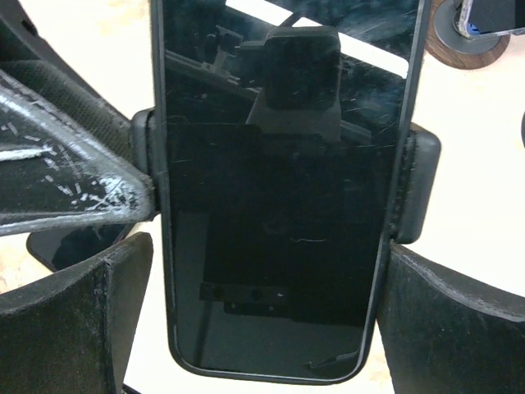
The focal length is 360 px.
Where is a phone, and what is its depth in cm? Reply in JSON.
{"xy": [286, 75], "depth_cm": 9.7}
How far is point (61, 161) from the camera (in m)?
0.105
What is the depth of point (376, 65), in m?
0.094
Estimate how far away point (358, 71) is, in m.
0.095
